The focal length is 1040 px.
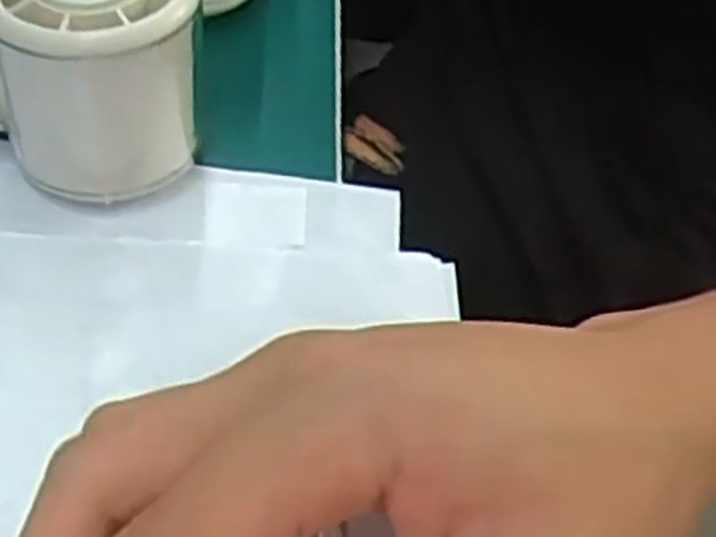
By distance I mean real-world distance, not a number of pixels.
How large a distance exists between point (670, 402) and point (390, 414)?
0.189ft

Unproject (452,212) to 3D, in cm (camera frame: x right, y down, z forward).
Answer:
(5.5, -3.3, 62.1)

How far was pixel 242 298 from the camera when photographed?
0.272m

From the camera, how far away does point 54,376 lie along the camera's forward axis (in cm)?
24.8

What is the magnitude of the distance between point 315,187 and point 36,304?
90mm

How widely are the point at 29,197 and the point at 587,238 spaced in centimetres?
39.6

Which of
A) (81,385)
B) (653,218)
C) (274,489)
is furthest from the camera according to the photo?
(653,218)

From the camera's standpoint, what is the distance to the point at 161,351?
10.14 inches

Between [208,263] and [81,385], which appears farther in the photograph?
[208,263]

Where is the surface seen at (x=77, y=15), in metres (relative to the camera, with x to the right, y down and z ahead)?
(-0.071, -0.064, 0.256)

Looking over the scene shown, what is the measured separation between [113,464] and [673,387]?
0.340ft

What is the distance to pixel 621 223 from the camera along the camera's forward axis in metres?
0.610

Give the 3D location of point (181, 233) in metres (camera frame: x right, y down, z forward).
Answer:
(-0.049, -0.009, 0.283)

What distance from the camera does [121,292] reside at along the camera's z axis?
0.878 ft

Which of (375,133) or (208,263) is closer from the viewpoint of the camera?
(208,263)

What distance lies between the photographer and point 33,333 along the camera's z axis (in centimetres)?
25.4

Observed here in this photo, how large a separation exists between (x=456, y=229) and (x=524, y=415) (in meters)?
0.444

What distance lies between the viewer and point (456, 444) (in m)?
0.172

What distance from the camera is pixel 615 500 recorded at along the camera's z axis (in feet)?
0.589

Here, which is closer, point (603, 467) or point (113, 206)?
point (603, 467)

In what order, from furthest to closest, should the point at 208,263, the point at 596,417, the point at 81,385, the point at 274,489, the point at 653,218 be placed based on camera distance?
the point at 653,218
the point at 208,263
the point at 81,385
the point at 596,417
the point at 274,489

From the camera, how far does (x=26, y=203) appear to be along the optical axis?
28.8 centimetres

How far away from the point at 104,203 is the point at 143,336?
0.154 ft
